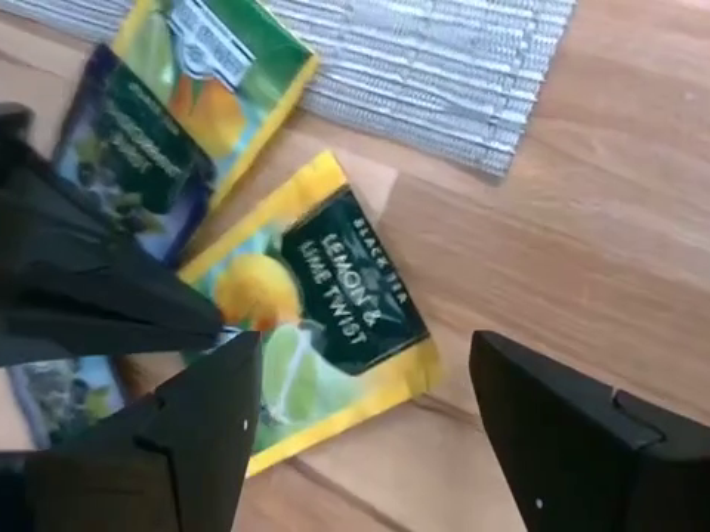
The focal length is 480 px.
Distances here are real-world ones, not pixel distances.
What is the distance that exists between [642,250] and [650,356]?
0.023 metres

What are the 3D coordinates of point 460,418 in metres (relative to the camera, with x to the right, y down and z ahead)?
(0.026, 0.038, 0.119)

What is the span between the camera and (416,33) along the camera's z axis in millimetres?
114

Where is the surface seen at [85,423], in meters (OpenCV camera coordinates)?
(-0.095, 0.055, 0.162)

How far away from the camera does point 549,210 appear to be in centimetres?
10.7

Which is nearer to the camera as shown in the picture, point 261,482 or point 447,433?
point 447,433

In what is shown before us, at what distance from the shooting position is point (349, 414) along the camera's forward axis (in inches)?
5.01

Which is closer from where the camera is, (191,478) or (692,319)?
(191,478)

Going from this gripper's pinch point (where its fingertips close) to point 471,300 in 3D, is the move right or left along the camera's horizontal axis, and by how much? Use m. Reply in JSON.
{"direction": "right", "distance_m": 0.023}

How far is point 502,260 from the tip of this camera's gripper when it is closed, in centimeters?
3.5

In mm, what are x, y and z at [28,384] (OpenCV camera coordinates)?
(-122, 44, 170)

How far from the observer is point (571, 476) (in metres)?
0.072

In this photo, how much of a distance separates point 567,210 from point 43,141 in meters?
0.170

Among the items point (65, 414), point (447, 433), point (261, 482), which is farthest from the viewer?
point (65, 414)

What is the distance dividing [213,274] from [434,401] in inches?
2.84

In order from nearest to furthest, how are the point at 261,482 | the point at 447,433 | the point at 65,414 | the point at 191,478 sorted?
the point at 191,478 < the point at 447,433 < the point at 261,482 < the point at 65,414

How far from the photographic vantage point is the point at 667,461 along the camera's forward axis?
55 mm

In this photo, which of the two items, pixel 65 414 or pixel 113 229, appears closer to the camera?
pixel 113 229

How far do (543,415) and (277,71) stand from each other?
0.102m

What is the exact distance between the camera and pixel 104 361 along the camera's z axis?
6.12 inches

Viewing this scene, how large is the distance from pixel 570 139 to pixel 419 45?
41mm

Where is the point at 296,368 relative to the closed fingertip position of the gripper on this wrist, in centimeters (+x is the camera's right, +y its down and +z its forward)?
(-2.1, 1.0, 2.3)

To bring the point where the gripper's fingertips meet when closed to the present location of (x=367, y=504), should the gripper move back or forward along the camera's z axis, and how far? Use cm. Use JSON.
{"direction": "forward", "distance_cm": 2.1}

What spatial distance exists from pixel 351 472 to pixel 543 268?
74 mm

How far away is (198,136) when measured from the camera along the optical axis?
13.4 cm

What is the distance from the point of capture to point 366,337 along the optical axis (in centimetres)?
12.5

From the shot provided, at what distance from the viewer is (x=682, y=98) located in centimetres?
9.7
